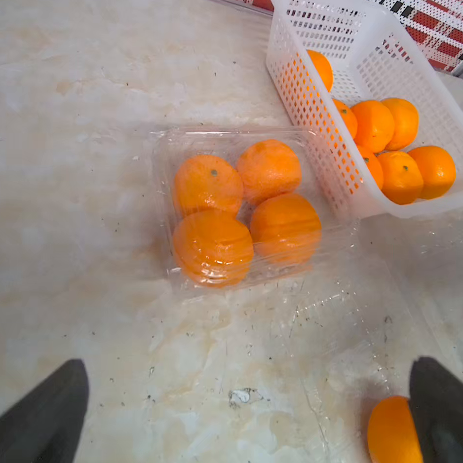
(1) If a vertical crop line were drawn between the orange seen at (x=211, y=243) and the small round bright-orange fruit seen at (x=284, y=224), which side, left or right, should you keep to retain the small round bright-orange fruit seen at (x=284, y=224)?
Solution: Right.
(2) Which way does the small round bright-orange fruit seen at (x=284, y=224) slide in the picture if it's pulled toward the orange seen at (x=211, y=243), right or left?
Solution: Left.
